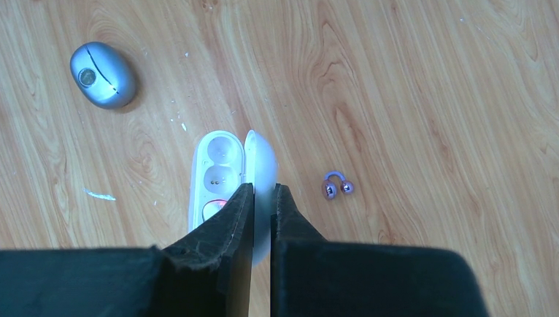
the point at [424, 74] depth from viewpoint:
30.5 cm
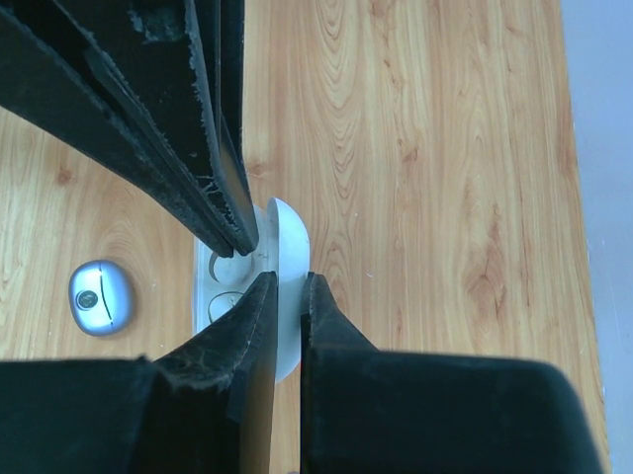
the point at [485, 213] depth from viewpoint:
49.9 cm
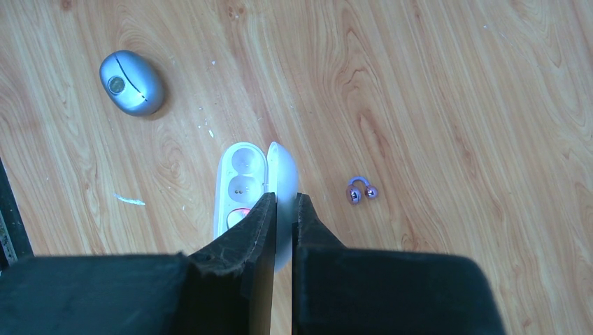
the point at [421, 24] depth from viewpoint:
29.3 cm
